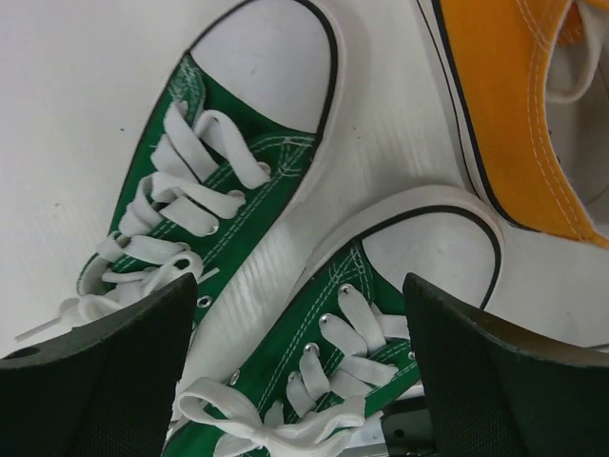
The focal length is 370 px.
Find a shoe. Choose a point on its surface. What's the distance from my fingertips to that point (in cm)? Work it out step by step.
Where the fingertips would meet: pixel (297, 281), depth ≈ 14.9 cm
Shoe: pixel (337, 351), depth ≈ 18.0 cm
Ahead = object depth - fingertip depth = 18.0 - 14.9 = 3.1 cm
Right of the fingertips ≈ 1.9 cm
Down from the fingertips ≈ 3.8 cm
Straight-line distance = √(ahead² + right² + down²) = √(3.1² + 1.9² + 3.8²) = 5.3 cm
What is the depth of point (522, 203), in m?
0.161
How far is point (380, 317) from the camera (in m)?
0.177
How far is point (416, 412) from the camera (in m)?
0.230
